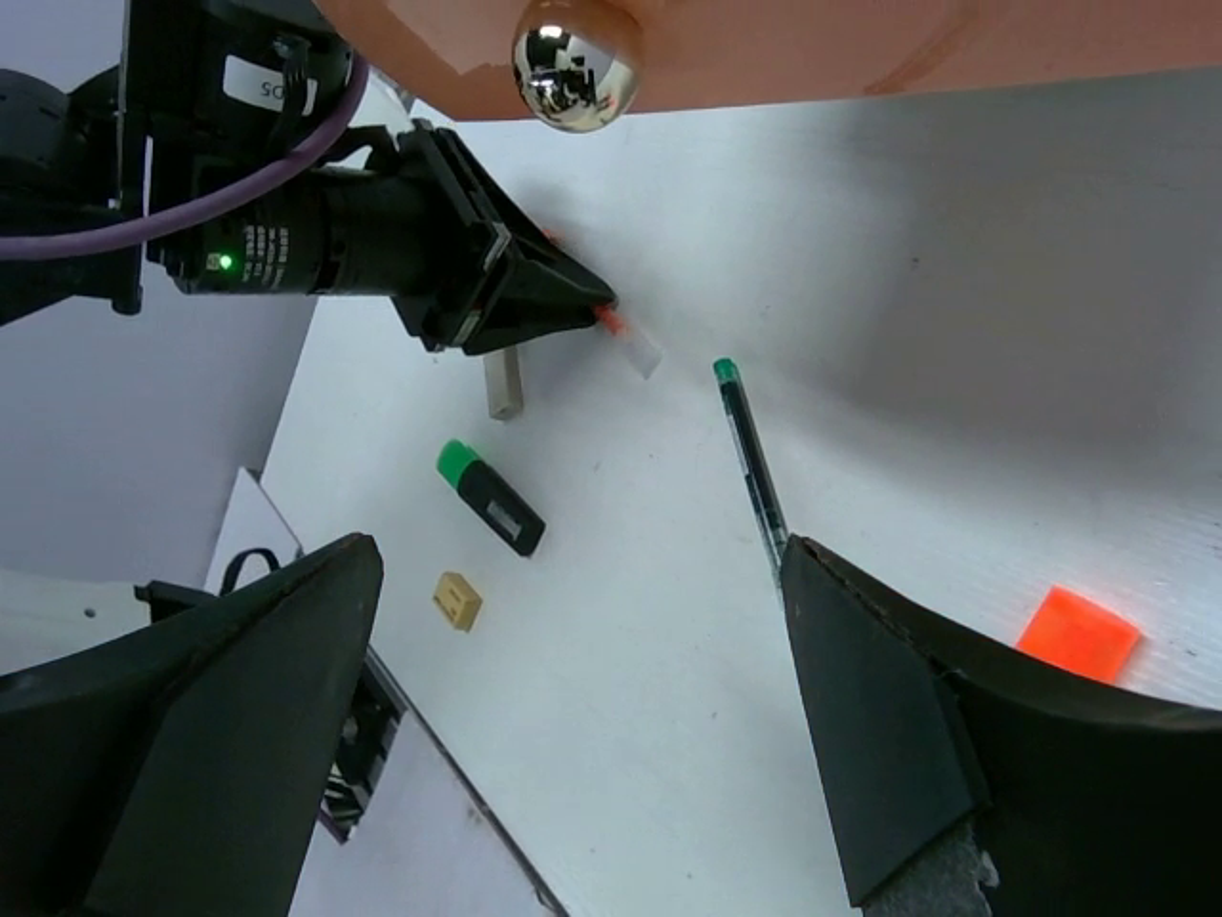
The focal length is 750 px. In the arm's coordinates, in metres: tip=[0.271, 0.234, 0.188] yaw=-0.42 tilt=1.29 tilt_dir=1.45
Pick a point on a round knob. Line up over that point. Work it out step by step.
Round knob: pixel (575, 46)
Going straight down, the gripper lands at: (935, 611)
Error right in the picture ≈ 0.033 m (as if seen from straight overhead; perspective puts the point's pixel left of the landing spot)
Error up in the picture ≈ 0.079 m
Picture right, in the arm's axes = (cos(yaw), sin(yaw)) = (cos(-0.42), sin(-0.42)) = (0.913, -0.408)
Picture up, in the arm's axes = (-sin(yaw), cos(yaw)) = (0.408, 0.913)
Move = error right * picture right + error up * picture up = 0.033 * (0.913, -0.408) + 0.079 * (0.408, 0.913) = (0.062, 0.059) m
Target = tip + move = (0.271, 0.234) + (0.062, 0.059) = (0.333, 0.293) m
Length of the move = sqrt(0.062^2 + 0.059^2) = 0.086 m
Lined up before the move (within 0.02 m)? 0.086 >= 0.02, so no
